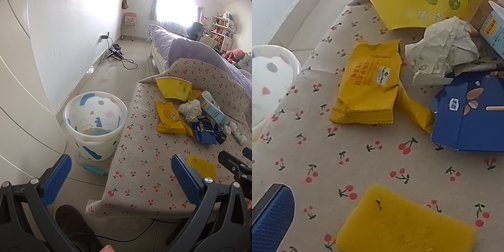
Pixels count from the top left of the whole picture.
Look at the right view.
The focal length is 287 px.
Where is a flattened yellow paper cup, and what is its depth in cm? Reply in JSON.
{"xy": [421, 2], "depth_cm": 31.2}
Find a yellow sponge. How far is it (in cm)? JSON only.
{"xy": [407, 242], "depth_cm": 17.1}
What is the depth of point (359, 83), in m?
0.283
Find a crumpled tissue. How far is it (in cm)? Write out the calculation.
Pixel: (441, 51)
Opposite edges: (407, 64), (474, 42)
Apparent size = √((474 − 407)² + (64 − 42)²) = 71 px
Actual size ≈ 6.6 cm
Distance = focal length × actual size ÷ apparent size = 287 × 6.6 ÷ 71 = 26.7 cm
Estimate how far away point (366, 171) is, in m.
0.242
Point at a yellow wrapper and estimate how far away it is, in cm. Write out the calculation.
Pixel: (370, 84)
Opposite edges: (340, 79), (398, 84)
Apparent size = √((398 − 340)² + (84 − 79)²) = 58 px
Actual size ≈ 6.0 cm
Distance = focal length × actual size ÷ apparent size = 287 × 6.0 ÷ 58 = 29.7 cm
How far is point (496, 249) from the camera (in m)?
0.188
